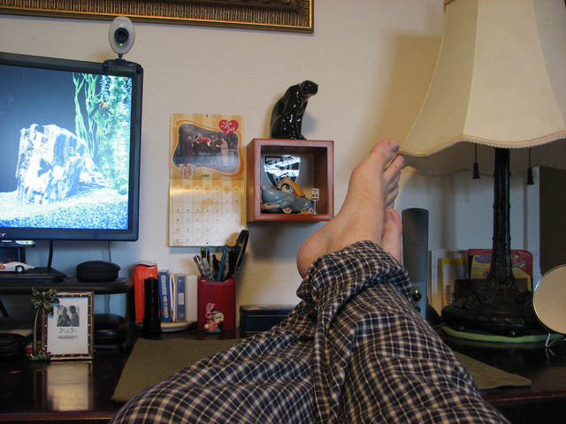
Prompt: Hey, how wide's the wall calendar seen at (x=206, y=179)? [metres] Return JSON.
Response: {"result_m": 0.15}

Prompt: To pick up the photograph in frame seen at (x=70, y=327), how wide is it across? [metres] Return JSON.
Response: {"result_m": 0.08}

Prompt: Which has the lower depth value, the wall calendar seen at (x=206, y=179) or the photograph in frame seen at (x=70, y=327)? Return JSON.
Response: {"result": "photograph in frame"}

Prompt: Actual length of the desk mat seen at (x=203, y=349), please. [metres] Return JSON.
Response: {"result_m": 0.62}

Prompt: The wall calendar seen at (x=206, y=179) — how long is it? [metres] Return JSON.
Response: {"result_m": 0.26}

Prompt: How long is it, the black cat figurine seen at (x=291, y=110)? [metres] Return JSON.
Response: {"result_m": 0.13}

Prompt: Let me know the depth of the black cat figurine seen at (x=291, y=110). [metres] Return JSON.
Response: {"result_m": 1.55}

